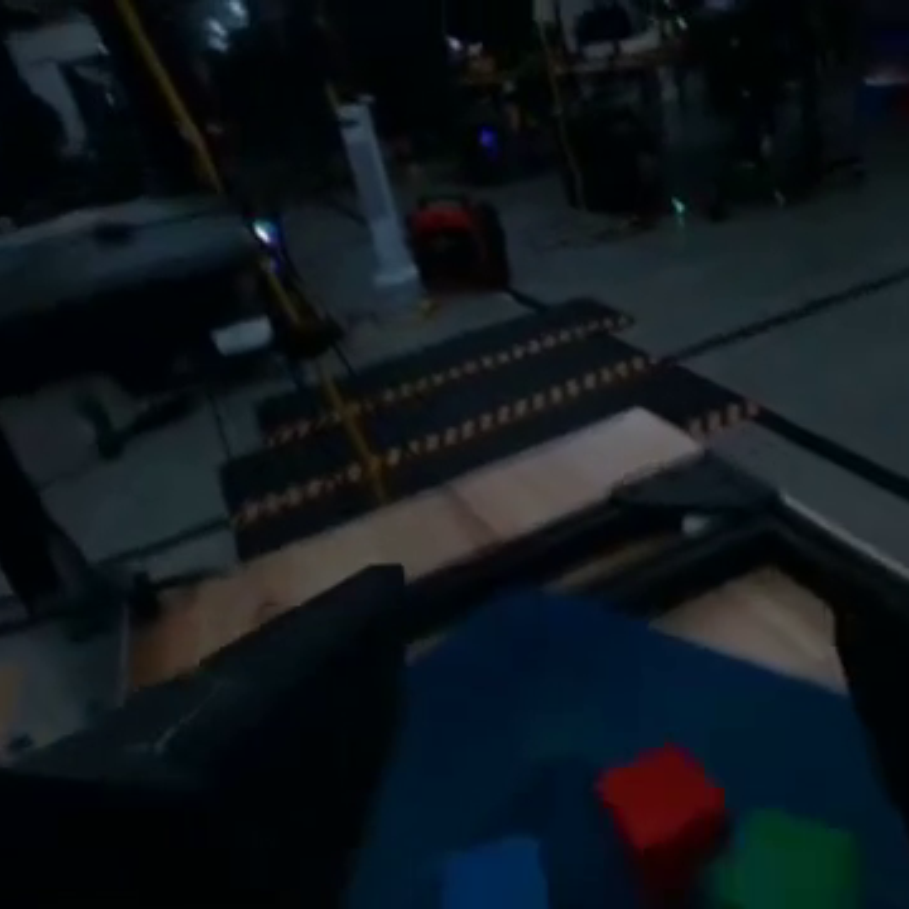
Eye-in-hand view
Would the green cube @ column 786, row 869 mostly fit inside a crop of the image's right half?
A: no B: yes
B: yes
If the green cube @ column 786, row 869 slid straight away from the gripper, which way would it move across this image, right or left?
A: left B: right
B: right
